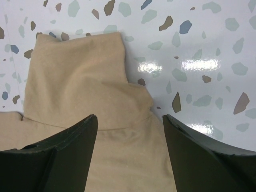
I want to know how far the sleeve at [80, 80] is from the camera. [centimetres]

The camera is 22.3 centimetres from the sleeve at [80, 80].

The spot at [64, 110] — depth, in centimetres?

Maybe 23.9 centimetres.

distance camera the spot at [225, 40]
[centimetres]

Close to 17.5 centimetres.

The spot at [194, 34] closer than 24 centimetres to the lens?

Yes

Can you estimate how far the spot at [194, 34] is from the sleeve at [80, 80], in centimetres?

I get 15.8 centimetres.

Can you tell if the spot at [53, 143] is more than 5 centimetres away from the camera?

Yes

